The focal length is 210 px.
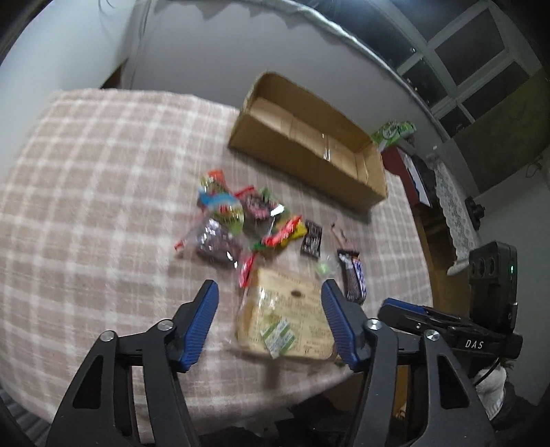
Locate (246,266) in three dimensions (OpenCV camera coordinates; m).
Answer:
(-0.023, 0.036, 0.200)

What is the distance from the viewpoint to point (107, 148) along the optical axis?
7.13 inches

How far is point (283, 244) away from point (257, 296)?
8.2 cm

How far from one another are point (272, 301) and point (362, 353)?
0.122 metres

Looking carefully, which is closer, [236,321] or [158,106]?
[236,321]

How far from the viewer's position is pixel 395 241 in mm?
380

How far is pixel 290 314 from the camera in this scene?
0.603 ft

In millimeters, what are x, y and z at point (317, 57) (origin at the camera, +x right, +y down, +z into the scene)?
(154, -576, 525)

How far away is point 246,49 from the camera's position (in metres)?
0.488

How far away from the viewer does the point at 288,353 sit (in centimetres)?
16.8

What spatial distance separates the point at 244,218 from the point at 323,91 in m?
0.721

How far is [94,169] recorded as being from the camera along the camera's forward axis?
0.167 meters

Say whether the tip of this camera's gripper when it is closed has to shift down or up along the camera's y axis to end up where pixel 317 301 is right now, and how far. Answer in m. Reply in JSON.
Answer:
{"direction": "down", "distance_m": 0.037}

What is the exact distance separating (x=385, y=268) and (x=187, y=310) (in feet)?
1.118

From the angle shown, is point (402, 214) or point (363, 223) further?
point (402, 214)

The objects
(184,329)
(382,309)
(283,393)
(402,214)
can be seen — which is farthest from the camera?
(402,214)

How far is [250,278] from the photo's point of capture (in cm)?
18.9

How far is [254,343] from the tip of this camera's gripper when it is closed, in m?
0.070

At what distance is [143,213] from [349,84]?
814 mm

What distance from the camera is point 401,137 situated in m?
0.767

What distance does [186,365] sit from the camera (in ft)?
0.202

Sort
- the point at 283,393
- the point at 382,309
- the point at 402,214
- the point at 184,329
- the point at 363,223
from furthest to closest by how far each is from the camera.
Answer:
the point at 402,214
the point at 363,223
the point at 283,393
the point at 382,309
the point at 184,329

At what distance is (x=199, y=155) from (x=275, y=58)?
56.2 cm

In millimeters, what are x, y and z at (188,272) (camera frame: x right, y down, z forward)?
(-77, 40, 185)

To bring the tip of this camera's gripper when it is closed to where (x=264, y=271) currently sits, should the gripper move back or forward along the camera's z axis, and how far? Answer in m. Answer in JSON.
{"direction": "forward", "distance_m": 0.060}

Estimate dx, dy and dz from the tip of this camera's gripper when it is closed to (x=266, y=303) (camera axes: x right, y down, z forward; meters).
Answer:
(-0.004, 0.031, 0.047)

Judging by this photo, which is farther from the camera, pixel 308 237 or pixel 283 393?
pixel 308 237
